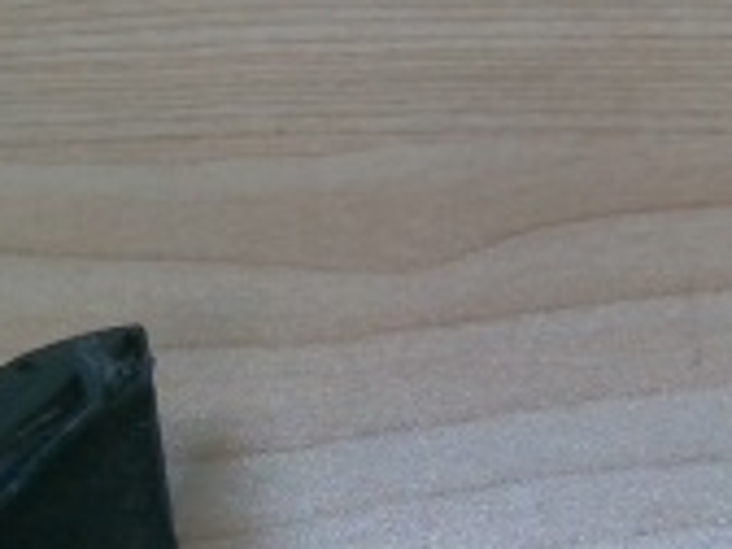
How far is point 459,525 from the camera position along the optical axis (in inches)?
4.26

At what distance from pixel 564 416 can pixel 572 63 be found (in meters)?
0.055

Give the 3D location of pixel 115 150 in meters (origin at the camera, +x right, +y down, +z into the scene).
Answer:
(-0.034, -0.017, 0.141)

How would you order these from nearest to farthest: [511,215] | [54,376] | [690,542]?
[54,376] < [690,542] < [511,215]

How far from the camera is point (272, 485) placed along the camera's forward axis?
0.114 m

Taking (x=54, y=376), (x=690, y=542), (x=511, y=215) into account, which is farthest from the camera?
(x=511, y=215)

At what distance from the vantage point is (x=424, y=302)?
0.123 m

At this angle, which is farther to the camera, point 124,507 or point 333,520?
point 333,520

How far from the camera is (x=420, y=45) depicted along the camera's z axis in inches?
5.64

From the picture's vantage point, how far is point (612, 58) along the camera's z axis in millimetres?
137

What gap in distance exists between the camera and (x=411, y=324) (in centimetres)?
12.2

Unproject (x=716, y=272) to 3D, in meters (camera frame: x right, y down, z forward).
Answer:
(0.046, 0.000, 0.119)

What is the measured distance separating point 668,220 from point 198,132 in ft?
0.221

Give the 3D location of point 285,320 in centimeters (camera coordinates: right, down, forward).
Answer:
(-1.0, 0.6, 12.5)

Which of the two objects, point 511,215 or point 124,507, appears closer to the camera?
point 124,507

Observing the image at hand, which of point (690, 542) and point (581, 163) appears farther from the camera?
point (581, 163)

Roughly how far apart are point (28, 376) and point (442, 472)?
49mm

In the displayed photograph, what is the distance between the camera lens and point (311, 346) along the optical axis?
0.122 m

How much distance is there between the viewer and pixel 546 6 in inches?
5.67

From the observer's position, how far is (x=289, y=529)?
11.2cm

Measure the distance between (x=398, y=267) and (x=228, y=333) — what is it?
0.023 meters

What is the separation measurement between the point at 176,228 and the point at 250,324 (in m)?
0.019
